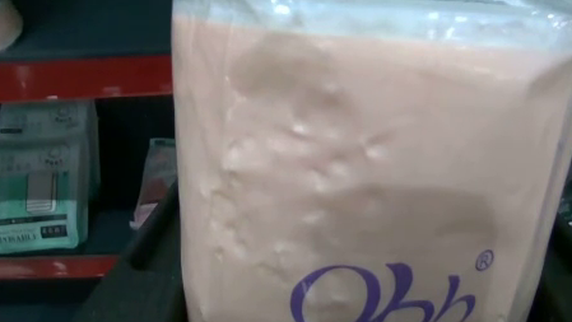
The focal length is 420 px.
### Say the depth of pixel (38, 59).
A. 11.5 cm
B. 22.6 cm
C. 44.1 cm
C

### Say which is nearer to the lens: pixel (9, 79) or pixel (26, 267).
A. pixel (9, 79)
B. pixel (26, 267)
A

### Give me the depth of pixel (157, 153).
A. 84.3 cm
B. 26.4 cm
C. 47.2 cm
A

